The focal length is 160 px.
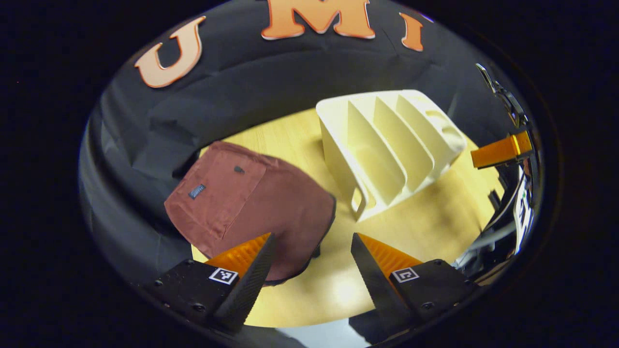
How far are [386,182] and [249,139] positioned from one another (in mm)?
482

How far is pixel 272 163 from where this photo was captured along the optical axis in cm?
34.2

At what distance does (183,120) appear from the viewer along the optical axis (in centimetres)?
37.3

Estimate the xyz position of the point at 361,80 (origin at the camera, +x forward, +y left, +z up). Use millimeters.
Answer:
(473, -211, 431)

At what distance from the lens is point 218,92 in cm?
34.6

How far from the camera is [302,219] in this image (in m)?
0.289

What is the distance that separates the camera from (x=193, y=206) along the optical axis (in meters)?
0.291

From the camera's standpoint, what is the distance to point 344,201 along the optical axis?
34.6 centimetres

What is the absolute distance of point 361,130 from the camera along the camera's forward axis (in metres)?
0.321

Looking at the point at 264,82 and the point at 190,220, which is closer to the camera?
the point at 190,220

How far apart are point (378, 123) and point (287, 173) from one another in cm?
28.0

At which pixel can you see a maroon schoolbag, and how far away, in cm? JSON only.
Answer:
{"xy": [251, 203], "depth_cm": 31.6}

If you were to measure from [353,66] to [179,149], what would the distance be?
0.748 meters

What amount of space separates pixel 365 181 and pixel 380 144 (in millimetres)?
137

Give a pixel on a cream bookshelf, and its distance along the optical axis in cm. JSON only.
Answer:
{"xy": [387, 145], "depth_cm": 24.4}

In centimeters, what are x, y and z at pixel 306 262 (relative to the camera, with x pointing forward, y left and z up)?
(24.1, 0.3, -17.5)

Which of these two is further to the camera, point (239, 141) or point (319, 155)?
point (239, 141)

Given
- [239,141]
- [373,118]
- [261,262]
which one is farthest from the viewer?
[239,141]

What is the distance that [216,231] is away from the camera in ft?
0.896
